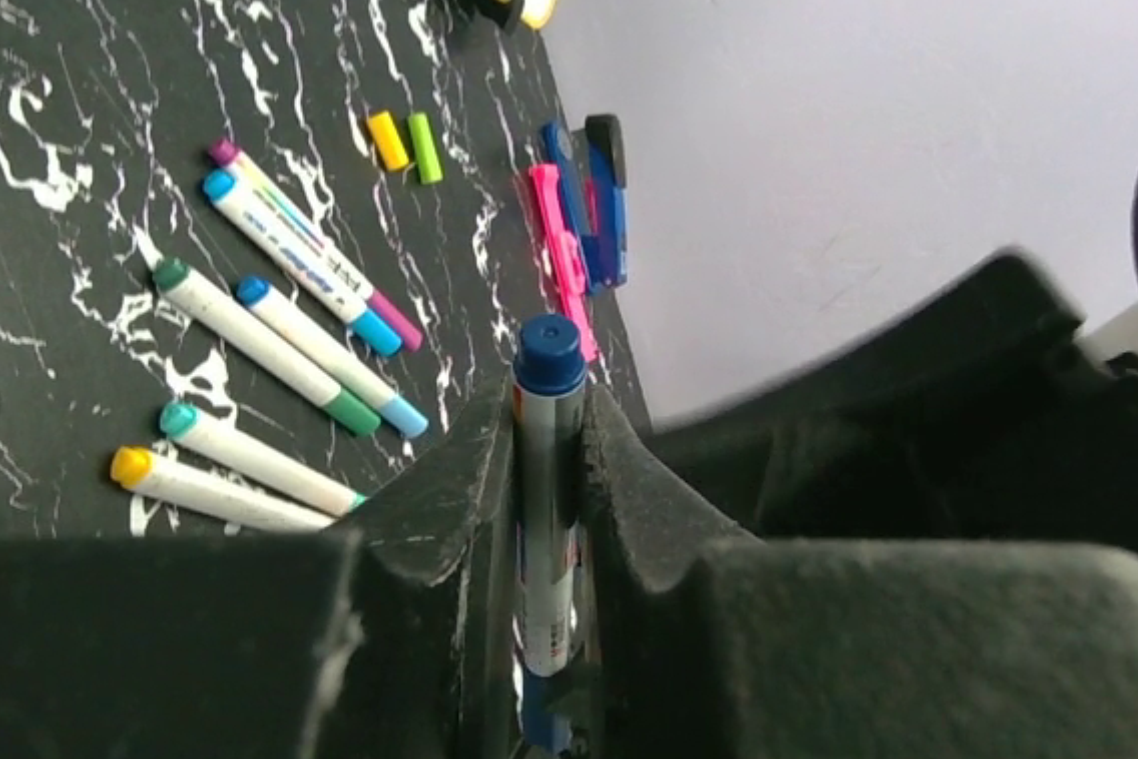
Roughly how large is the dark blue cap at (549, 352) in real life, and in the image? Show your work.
Physical span ≈ 1.2 cm
Edges: (549, 315), (549, 395)
Span in pixels = 395 - 315 = 80 px
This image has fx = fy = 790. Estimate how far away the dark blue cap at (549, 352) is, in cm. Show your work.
Distance from the camera = focal length * physical span / span in pixels = 790 * 1.2 / 80 = 11.8 cm
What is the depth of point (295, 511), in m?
0.302
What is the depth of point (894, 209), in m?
0.685
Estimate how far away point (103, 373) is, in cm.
25.2
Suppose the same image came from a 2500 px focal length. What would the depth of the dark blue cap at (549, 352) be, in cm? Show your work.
Distance from the camera = focal length * physical span / span in pixels = 2500 * 1.2 / 80 = 37.5 cm
